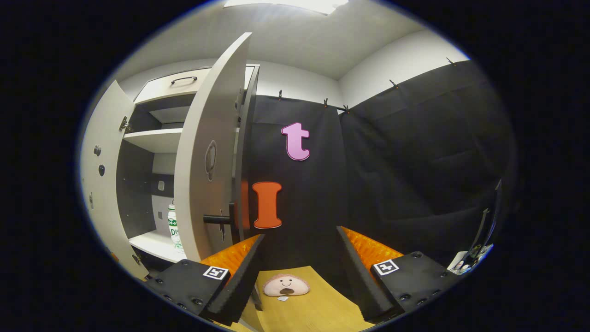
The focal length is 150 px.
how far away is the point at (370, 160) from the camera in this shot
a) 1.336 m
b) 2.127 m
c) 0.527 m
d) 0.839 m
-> d)
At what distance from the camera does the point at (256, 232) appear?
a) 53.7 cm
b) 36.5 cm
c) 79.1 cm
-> c)
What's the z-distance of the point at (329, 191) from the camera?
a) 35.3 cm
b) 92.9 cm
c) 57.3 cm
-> b)
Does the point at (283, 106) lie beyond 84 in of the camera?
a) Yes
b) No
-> b)
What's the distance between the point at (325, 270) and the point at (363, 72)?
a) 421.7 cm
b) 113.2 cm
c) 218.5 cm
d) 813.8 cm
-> c)
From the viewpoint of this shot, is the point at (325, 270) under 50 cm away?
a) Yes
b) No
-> b)
